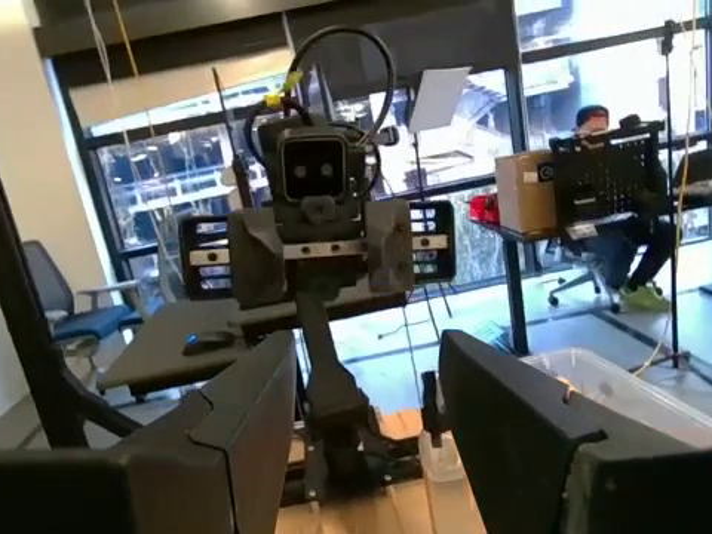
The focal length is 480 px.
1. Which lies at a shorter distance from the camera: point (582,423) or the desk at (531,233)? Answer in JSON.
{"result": "point (582,423)"}
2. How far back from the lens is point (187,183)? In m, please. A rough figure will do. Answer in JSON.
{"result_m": 3.5}
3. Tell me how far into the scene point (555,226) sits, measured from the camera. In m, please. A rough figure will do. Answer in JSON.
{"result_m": 2.3}
